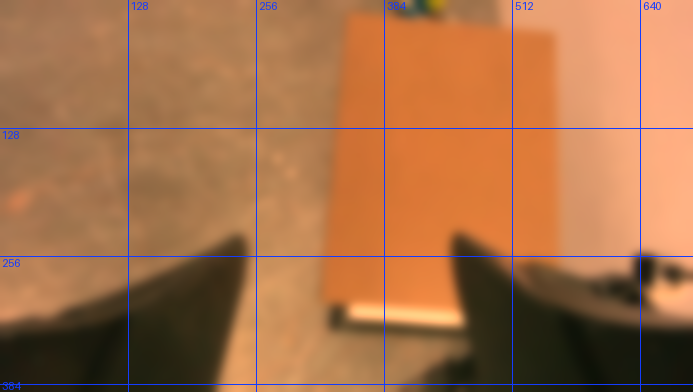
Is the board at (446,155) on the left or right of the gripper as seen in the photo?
Right, judging by the image.
